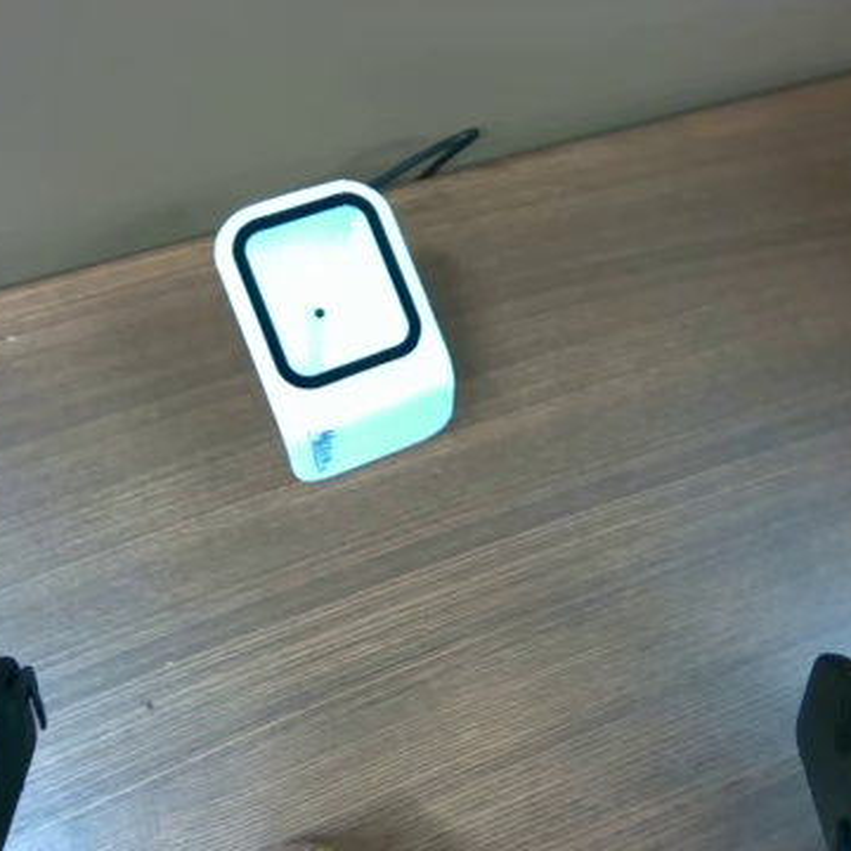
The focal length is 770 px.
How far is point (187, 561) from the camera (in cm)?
38.8
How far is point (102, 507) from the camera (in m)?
0.396
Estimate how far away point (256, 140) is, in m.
0.429
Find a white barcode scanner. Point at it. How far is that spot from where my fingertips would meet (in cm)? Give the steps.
Where the fingertips would meet: at (411, 698), depth ≈ 9.5 cm
White barcode scanner: at (310, 249), depth ≈ 36.6 cm
Ahead = object depth - fingertip depth = 36.6 - 9.5 = 27.1 cm
Right of the fingertips ≈ -5.1 cm
Down from the fingertips ≈ -11.9 cm
Distance = √(ahead² + right² + down²) = √(27.1² + (-5.1)² + (-11.9)²) = 30.0 cm
